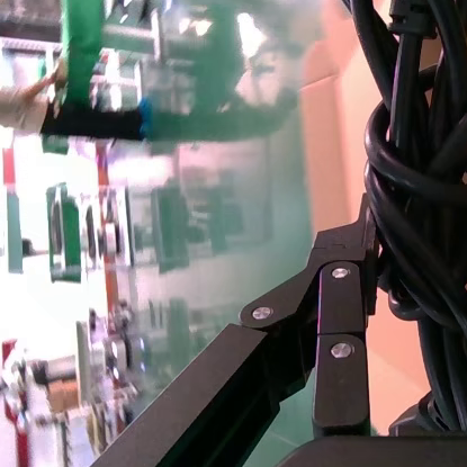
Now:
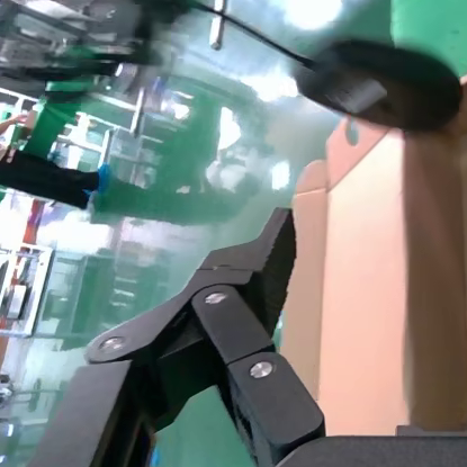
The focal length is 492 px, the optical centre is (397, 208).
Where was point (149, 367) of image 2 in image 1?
on the gripper
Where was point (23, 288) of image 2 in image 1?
[112, 226]
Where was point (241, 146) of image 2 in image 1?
[267, 51]
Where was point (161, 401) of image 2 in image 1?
on the gripper
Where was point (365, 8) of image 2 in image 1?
out of view
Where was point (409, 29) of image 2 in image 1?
out of view
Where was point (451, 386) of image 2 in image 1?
out of view
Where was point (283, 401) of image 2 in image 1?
on the gripper
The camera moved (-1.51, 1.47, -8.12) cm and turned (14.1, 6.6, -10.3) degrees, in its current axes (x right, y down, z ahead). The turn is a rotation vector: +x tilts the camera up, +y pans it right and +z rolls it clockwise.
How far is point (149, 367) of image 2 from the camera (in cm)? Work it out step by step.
Match in image 1: it moves with the camera, so can't triangulate
Depth ~ 9.7 cm
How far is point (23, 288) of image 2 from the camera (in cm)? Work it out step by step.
Match in image 1: (112, 226)
Lens distortion: too large to triangulate
Depth ~ 368.2 cm
